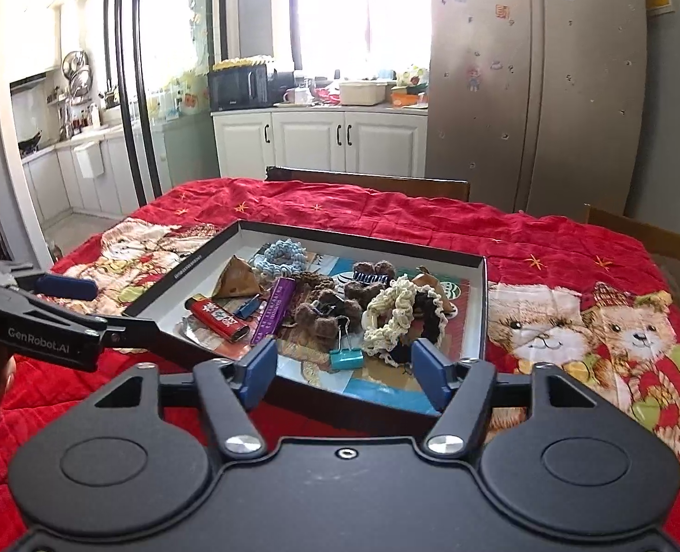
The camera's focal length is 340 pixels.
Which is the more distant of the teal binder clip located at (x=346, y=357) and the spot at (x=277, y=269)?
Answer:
spot at (x=277, y=269)
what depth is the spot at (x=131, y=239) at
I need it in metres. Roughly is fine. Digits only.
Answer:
0.51
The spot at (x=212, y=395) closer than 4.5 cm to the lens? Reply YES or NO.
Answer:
NO
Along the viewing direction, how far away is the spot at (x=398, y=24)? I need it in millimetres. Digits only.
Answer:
1678
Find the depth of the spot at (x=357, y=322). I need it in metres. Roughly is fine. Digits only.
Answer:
0.31
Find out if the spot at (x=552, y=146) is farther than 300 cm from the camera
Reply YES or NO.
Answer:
NO
